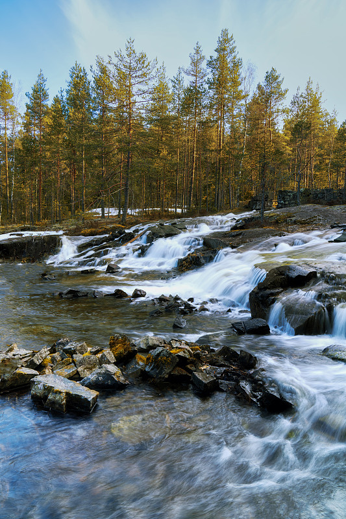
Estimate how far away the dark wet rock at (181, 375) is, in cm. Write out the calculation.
Edges: (168, 378), (191, 377)
Real size ≈ 37.9 cm
Apparent size = √((191 - 168)² + (378 - 377)²) = 23 px
Focal length ≈ 290 px
Distance = focal length × real size / apparent size = 290 × 37.9 / 23 = 477.9 cm
